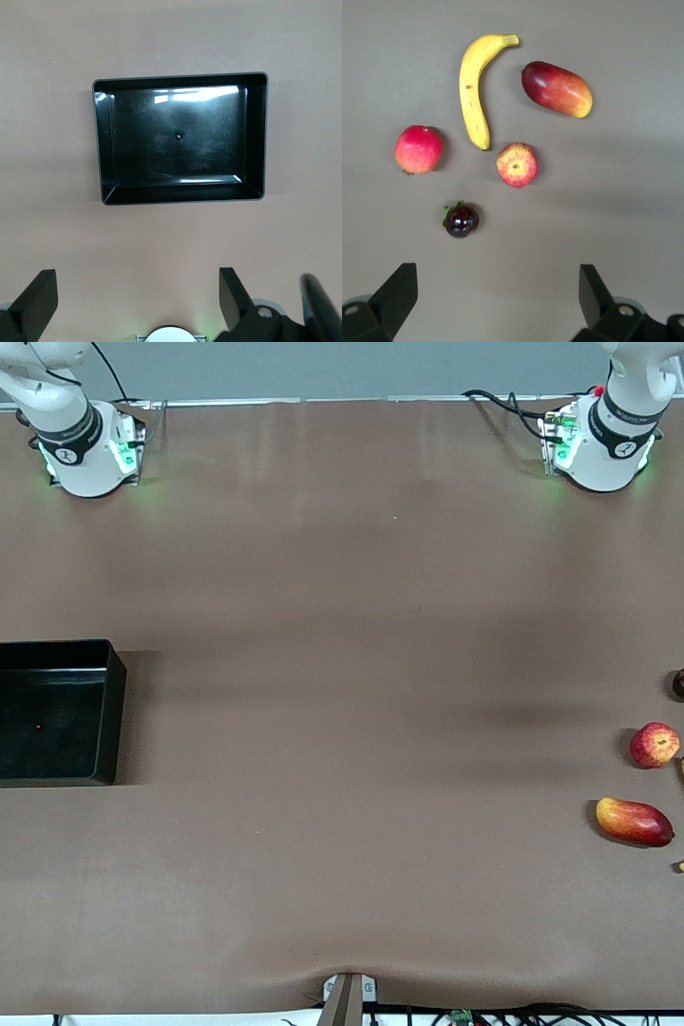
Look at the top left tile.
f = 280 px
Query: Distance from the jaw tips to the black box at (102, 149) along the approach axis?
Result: 41.9 cm.
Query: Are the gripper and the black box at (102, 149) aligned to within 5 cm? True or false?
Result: False.
